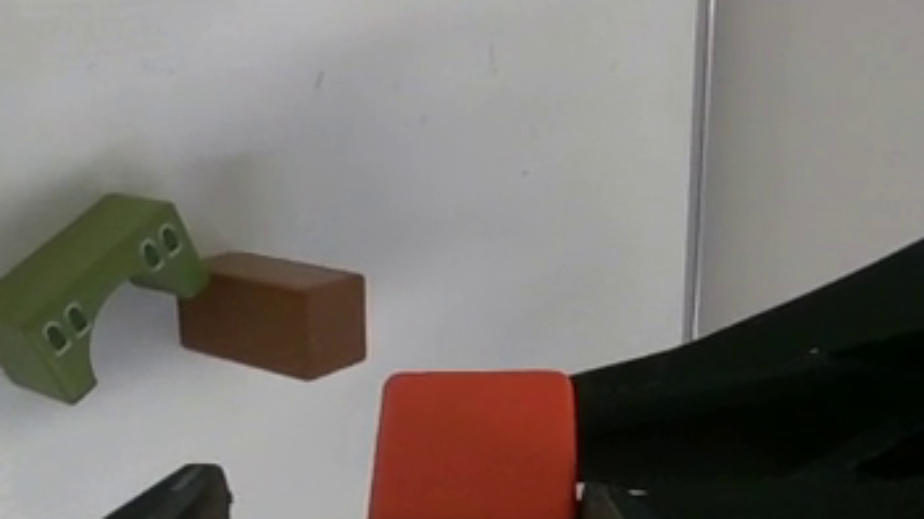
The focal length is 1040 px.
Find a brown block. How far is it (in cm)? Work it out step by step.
Location: (275, 314)
Edge pixels: (188, 300), (367, 333)
Size in the image = √((367 − 188)² + (333 − 300)²) = 182 px
True size ≈ 6.1 cm
Depth = focal length × true size / size in the image = 1040 × 6.1 / 182 = 34.9 cm
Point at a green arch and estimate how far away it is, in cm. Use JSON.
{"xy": [82, 296], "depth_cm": 28.5}
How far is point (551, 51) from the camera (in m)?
0.514
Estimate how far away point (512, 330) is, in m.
0.536
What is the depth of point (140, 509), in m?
0.125
